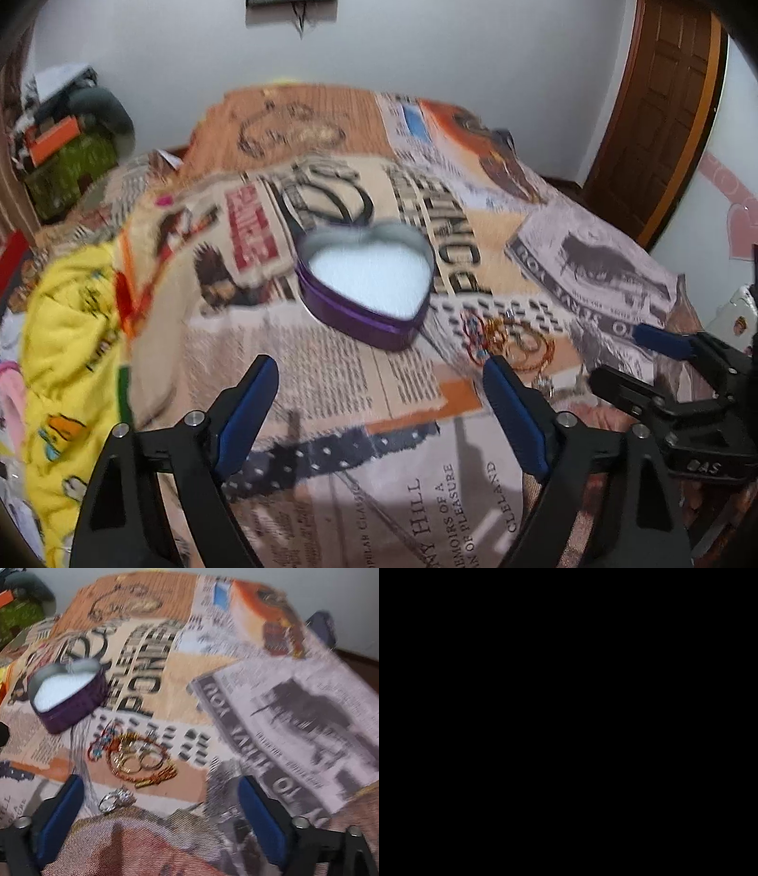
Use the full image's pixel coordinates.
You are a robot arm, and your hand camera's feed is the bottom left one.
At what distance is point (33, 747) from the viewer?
0.182m

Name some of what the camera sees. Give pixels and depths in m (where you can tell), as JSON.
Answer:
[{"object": "bedspread", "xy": [287, 707], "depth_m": 0.236}, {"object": "silver ring", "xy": [114, 798]}]

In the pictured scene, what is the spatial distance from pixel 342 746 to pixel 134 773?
193mm

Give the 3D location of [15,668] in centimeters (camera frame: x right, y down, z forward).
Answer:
(-44.6, -14.3, 41.1)

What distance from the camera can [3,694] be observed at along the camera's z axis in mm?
381

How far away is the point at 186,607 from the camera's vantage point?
1.797 feet

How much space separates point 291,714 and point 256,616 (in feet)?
1.390

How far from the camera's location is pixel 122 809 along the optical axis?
0.512 ft

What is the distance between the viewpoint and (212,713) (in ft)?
0.769

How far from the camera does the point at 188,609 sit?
0.540 meters

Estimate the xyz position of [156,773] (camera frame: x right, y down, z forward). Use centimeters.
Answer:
(-2.8, 4.6, 18.4)

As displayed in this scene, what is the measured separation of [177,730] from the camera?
0.221m

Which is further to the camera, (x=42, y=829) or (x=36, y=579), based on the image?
(x=36, y=579)

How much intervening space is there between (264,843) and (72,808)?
8.9 cm

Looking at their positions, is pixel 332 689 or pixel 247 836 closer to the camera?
pixel 247 836

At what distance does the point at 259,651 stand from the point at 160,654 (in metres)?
0.163

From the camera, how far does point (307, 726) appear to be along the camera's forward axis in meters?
0.205

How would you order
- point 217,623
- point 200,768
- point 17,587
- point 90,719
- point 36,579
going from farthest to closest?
point 36,579
point 17,587
point 217,623
point 90,719
point 200,768
